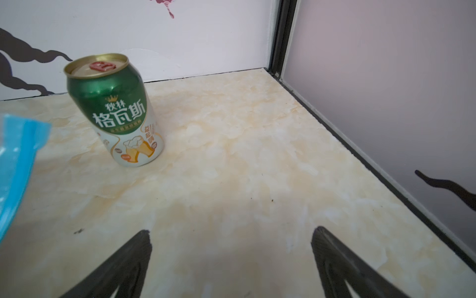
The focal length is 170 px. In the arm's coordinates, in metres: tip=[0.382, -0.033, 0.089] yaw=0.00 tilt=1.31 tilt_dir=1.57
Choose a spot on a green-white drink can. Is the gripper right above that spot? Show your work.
Green-white drink can: at (116, 110)
Spot straight below the gripper: (230, 273)
Gap right in the image ~ -0.109 m
Gap up in the image ~ 0.102 m
Image right, in the arm's axes = (cos(yaw), sin(yaw)) = (cos(0.00), sin(0.00)) = (1.000, 0.000)
Image up, in the arm's axes = (-sin(yaw), cos(yaw)) = (0.000, 1.000)
Move = gap right * image right + gap up * image up = -0.109 * (1.000, 0.000) + 0.102 * (0.000, 1.000) = (-0.109, 0.102) m
Goal = tip + move = (0.382, -0.033) + (-0.109, 0.102) = (0.273, 0.069) m
Length of the move = sqrt((-0.109)**2 + 0.102**2) = 0.149 m
Lined up (within 0.02 m)? 0.149 >= 0.02, so no
